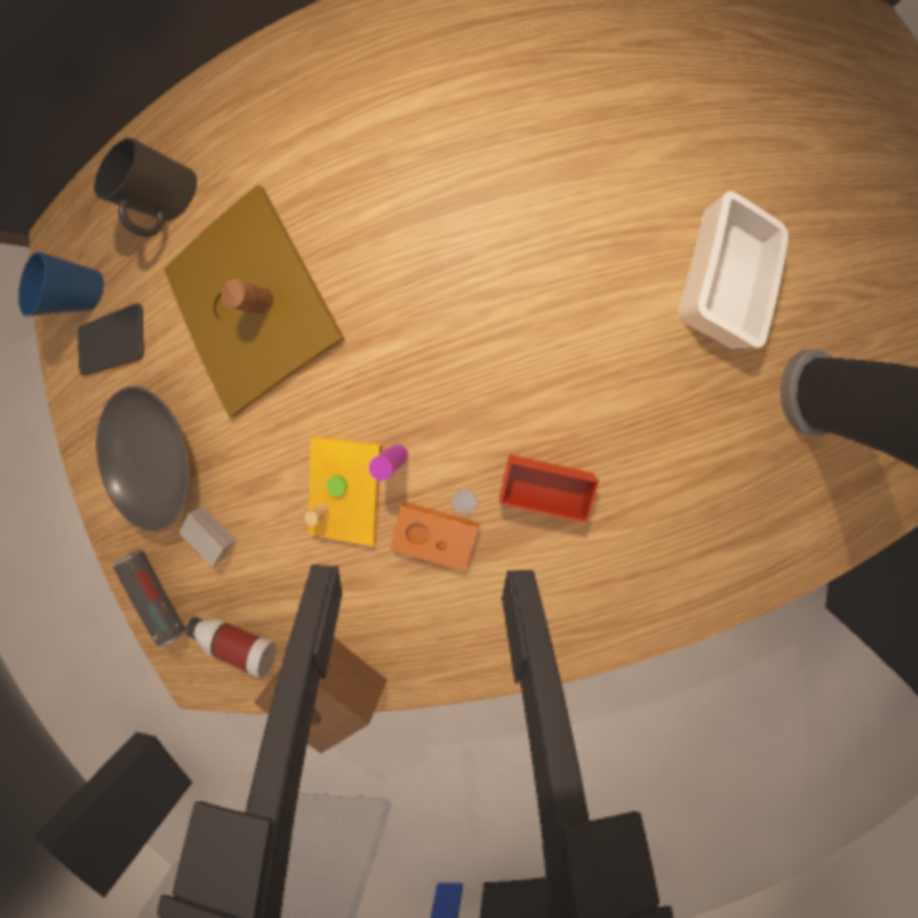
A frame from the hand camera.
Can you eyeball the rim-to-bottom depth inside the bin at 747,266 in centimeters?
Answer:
3.7 cm
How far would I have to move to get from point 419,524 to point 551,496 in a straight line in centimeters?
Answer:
12.8 cm
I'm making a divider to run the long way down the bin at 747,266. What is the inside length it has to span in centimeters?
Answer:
11.7 cm
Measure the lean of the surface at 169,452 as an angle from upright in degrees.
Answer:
89 degrees
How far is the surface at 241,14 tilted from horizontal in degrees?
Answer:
90 degrees
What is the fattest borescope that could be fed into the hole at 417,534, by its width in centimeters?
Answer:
2.3 cm
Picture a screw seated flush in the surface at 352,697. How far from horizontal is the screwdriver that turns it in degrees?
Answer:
1 degree
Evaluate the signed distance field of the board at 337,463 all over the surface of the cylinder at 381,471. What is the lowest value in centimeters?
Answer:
0.6 cm
